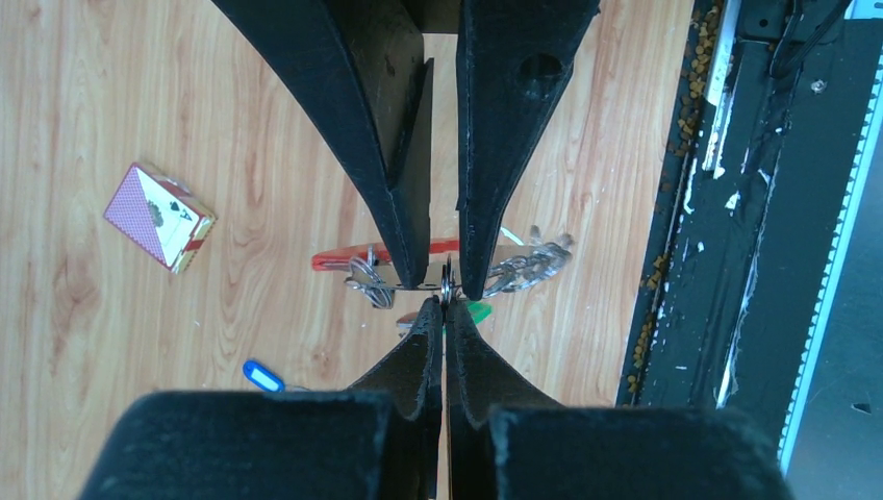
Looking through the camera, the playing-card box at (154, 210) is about 42.3cm away.
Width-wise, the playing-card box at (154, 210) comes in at 9.6cm.
